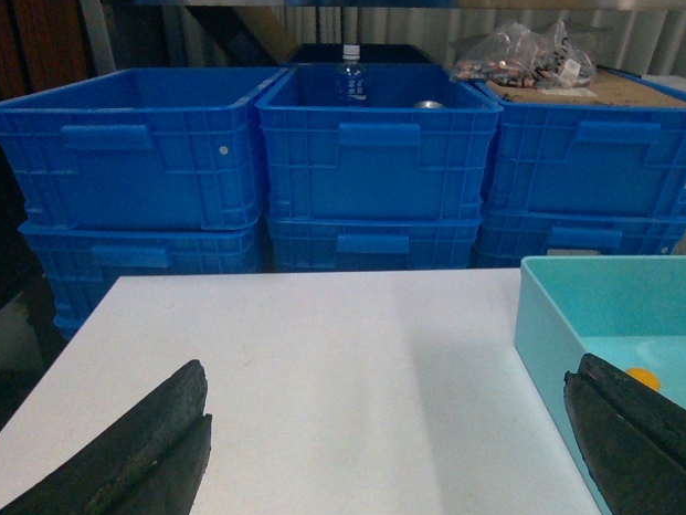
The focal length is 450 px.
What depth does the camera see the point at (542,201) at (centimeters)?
64.9
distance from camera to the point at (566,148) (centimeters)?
60.8
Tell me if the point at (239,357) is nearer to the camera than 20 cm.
No.
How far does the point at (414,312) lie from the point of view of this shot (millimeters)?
525
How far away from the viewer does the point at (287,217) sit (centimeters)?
63.2
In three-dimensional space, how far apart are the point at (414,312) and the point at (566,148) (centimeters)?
32.1
